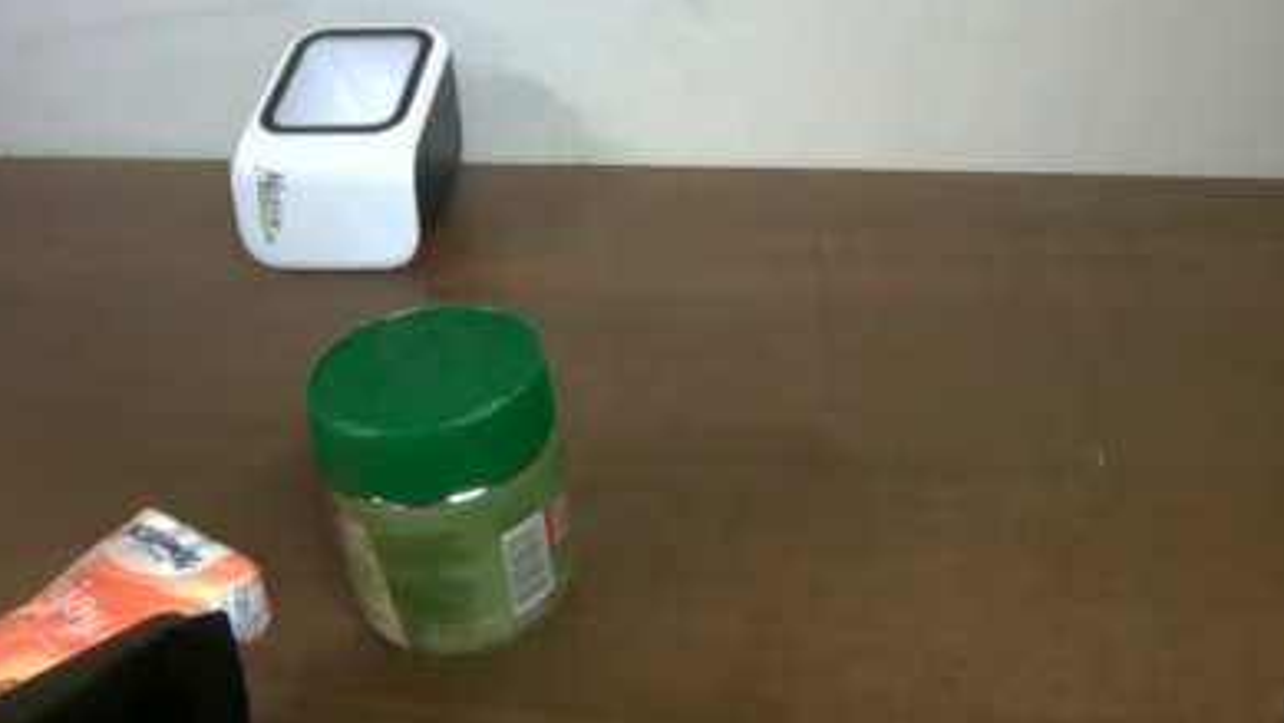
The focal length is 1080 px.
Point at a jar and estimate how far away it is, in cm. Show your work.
Position in the image: (430, 387)
Edges: (415, 313), (471, 648)
Size in the image = √((471 - 415)² + (648 - 313)²) = 340 px
Real size ≈ 9.9 cm
Distance = focal length · real size / size in the image = 1080 · 9.9 / 340 = 31.4 cm
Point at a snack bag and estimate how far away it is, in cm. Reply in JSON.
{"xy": [156, 569], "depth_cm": 30.6}
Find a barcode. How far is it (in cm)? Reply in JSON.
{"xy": [526, 543], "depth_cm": 30.4}
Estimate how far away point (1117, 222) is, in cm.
56.2
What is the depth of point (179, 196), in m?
0.612
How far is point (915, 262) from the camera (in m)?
0.529
